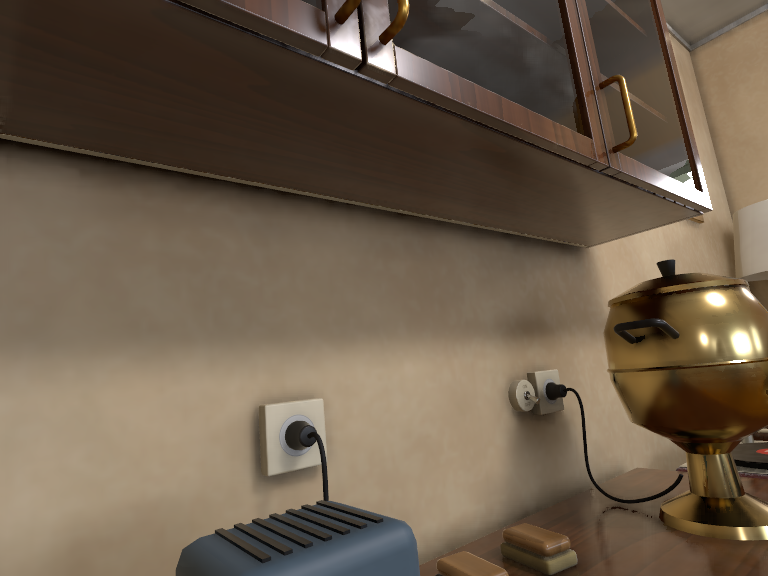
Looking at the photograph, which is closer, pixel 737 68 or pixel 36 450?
pixel 36 450

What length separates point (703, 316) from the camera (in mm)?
641

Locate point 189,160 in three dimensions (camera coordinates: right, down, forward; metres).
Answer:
(-0.230, -0.151, 0.536)

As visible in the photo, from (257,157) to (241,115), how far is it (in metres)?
0.088

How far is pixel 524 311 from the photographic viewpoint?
967mm

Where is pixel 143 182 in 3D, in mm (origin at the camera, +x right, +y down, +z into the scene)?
(-290, -127, 548)

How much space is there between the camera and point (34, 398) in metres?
0.443

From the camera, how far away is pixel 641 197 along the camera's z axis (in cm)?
82.1

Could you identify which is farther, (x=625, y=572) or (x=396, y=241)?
(x=396, y=241)

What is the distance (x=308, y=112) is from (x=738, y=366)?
2.128 feet

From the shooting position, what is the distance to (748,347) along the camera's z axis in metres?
0.625

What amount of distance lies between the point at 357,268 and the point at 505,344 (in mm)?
369

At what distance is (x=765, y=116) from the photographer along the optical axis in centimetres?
203.5

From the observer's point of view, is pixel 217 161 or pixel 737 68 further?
pixel 737 68

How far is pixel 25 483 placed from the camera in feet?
1.399

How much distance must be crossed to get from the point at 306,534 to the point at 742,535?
653mm

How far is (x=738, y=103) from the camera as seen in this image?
2116mm

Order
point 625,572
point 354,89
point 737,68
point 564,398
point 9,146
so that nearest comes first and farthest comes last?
point 354,89
point 9,146
point 625,572
point 564,398
point 737,68

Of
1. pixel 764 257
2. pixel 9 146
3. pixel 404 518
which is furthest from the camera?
pixel 764 257

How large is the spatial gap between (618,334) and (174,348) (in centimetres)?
61.2

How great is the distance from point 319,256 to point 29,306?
34.9 cm

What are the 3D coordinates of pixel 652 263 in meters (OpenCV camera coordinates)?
(0.852, -0.078, 1.440)

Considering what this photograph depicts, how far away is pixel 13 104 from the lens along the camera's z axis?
1.341ft
